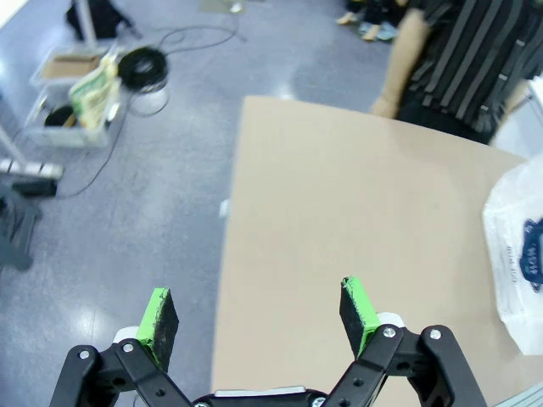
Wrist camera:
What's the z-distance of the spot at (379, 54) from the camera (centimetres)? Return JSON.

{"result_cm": 220.6}

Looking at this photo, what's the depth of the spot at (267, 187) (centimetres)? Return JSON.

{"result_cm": 49.1}

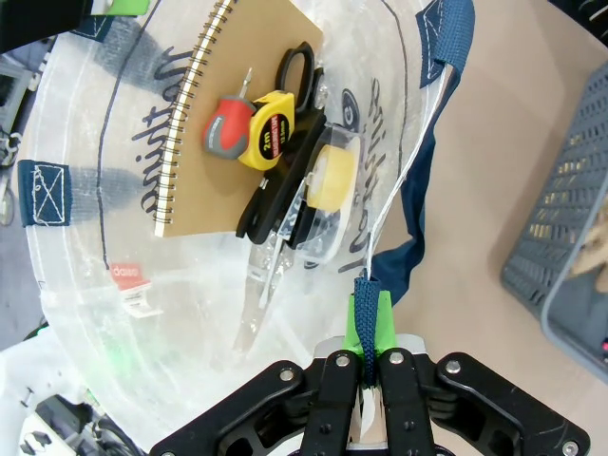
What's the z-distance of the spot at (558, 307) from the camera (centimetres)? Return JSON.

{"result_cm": 29.5}

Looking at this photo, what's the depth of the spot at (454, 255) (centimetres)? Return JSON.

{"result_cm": 32.6}

